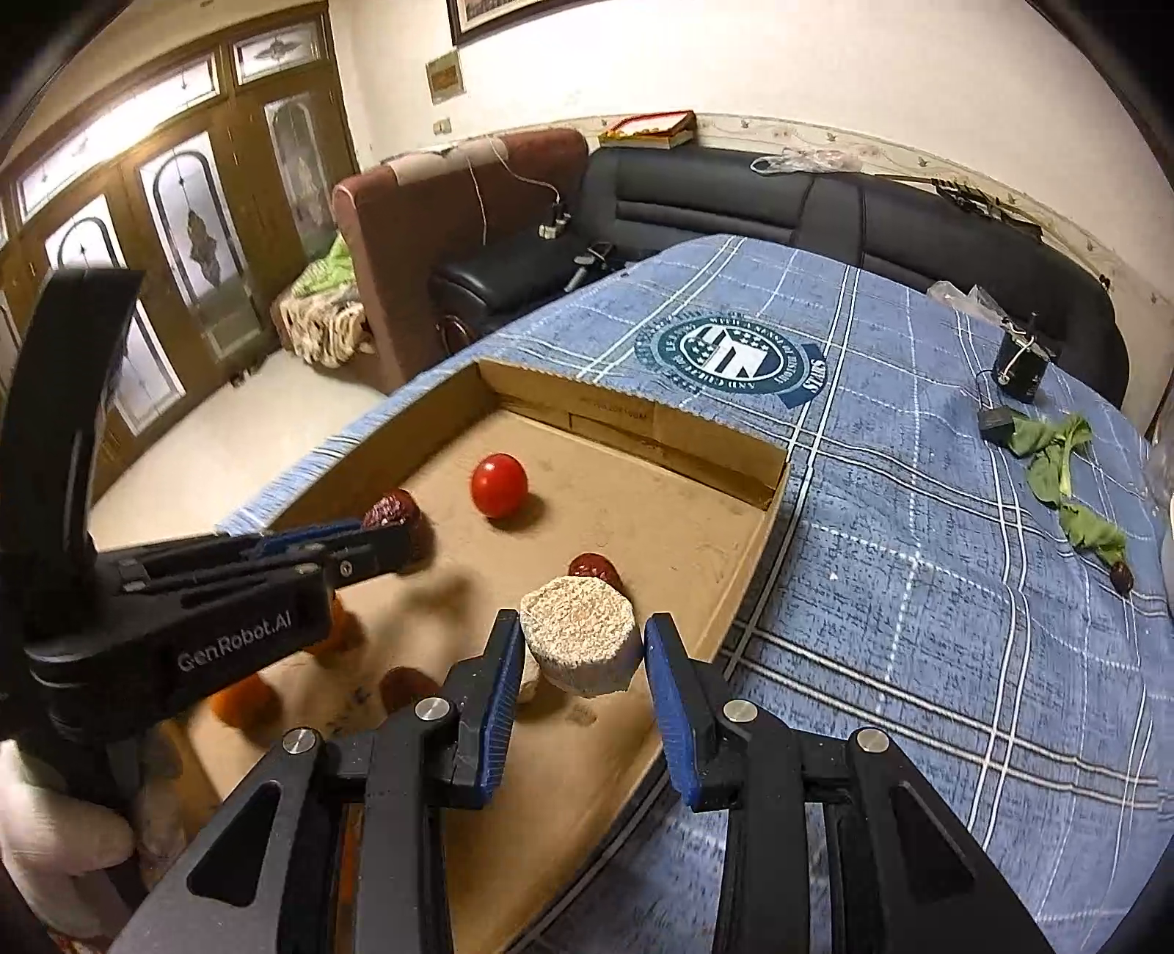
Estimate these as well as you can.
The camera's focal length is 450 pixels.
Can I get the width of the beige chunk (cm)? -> approximately 2.9 cm
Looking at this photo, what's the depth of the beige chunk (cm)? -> approximately 11.1 cm
